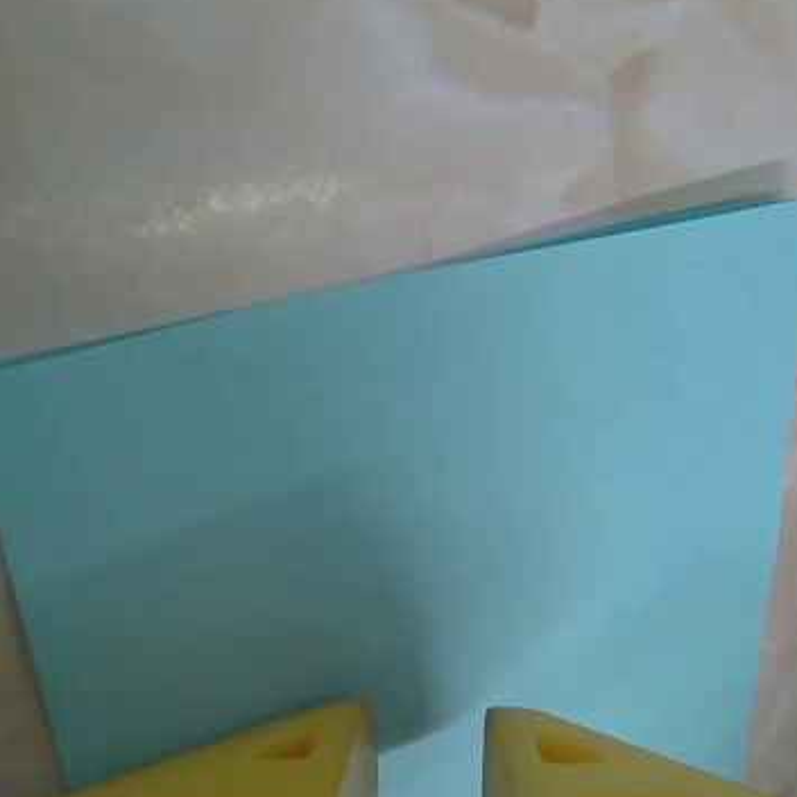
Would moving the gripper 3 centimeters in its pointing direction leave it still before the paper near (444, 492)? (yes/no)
No.
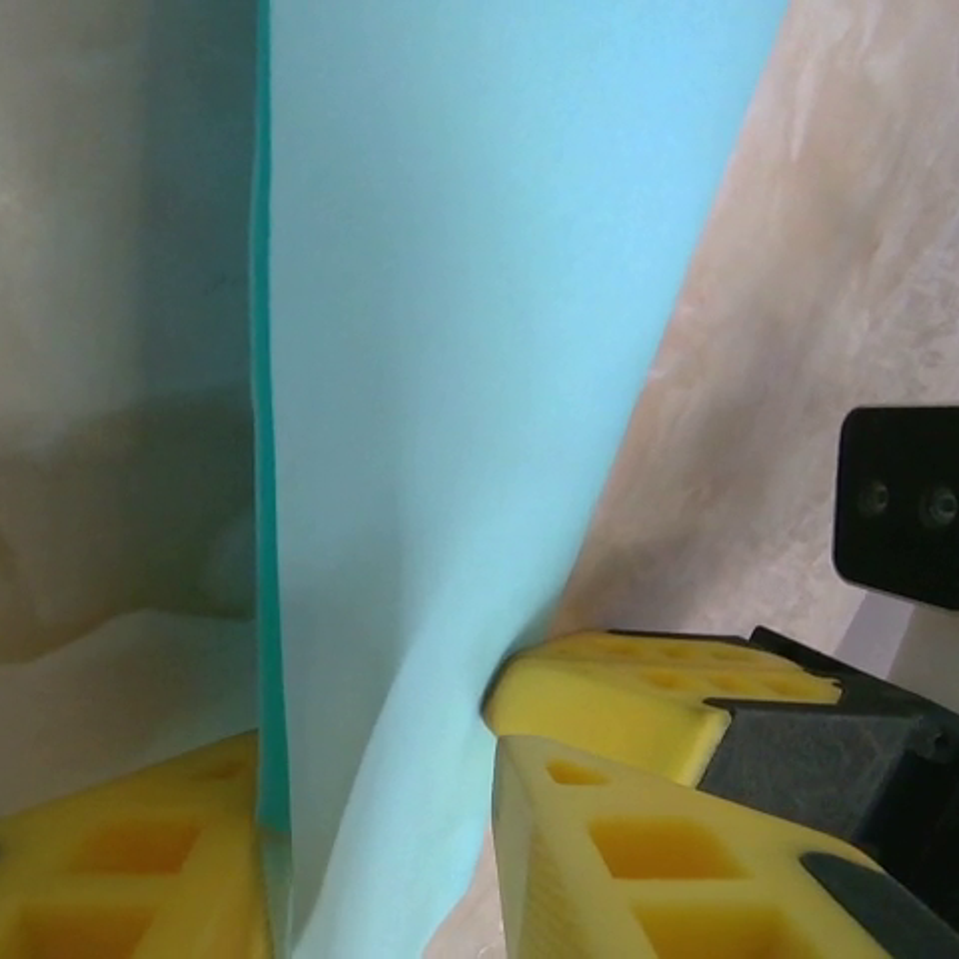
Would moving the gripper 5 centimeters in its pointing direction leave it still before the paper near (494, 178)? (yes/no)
No.
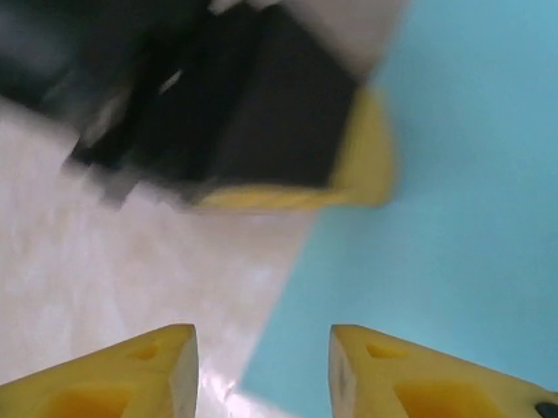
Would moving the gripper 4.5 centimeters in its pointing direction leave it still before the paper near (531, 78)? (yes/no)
Yes.
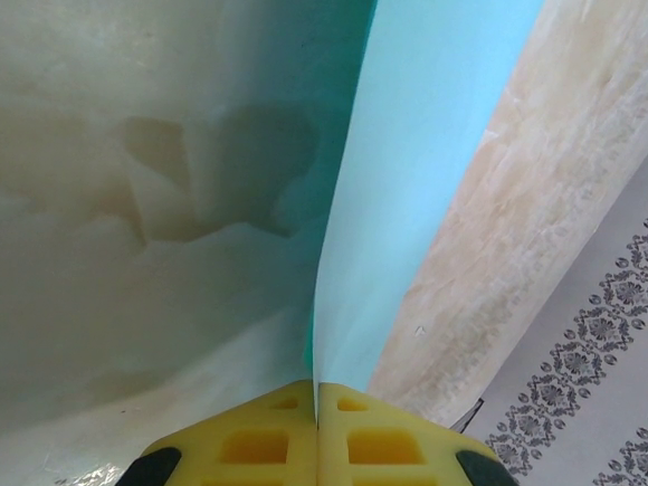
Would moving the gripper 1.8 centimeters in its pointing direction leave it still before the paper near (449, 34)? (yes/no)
Yes.
